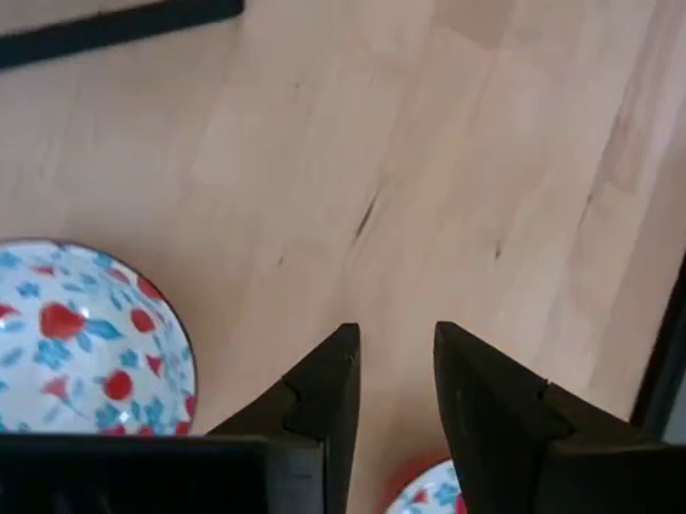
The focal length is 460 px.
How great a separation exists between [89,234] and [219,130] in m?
0.087

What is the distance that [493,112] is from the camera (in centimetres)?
30.4

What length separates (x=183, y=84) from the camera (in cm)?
24.6

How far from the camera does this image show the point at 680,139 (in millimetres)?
356

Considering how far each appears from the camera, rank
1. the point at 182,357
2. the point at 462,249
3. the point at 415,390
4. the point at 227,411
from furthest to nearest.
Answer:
the point at 462,249 > the point at 227,411 > the point at 182,357 > the point at 415,390

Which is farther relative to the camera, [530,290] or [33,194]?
[530,290]

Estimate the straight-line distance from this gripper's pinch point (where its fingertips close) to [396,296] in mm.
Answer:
179

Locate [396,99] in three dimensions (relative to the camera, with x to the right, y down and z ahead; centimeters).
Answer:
(3.3, -9.6, 28.3)

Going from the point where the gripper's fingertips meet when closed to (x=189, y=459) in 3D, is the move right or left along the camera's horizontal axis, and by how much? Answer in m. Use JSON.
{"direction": "left", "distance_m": 0.021}

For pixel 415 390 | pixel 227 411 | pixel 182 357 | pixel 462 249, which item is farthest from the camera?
pixel 462 249

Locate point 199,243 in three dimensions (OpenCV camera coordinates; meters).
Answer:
(-0.078, -0.007, 0.251)

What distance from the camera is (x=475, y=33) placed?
29.7 cm

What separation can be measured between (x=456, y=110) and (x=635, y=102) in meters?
0.151

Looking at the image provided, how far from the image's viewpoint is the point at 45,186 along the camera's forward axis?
228 millimetres

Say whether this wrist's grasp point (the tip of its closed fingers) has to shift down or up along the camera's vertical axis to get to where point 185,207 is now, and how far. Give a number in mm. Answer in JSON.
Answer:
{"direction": "up", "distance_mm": 46}

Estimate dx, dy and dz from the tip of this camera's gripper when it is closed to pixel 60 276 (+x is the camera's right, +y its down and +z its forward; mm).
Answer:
(-137, -11, 97)

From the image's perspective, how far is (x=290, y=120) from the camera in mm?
264

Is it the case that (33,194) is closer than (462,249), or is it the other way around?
(33,194)

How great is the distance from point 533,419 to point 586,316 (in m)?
0.314

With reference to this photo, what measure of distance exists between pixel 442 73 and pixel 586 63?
115 mm

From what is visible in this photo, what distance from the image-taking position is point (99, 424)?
22.2 cm

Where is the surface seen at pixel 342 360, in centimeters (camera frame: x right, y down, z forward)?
(0.0, 1.8, 8.1)

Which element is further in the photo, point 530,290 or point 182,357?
point 530,290

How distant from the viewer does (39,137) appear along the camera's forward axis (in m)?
0.227

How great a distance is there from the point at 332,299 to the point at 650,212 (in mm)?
259

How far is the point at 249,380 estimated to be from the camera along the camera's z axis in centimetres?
26.0

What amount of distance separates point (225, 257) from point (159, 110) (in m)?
0.085
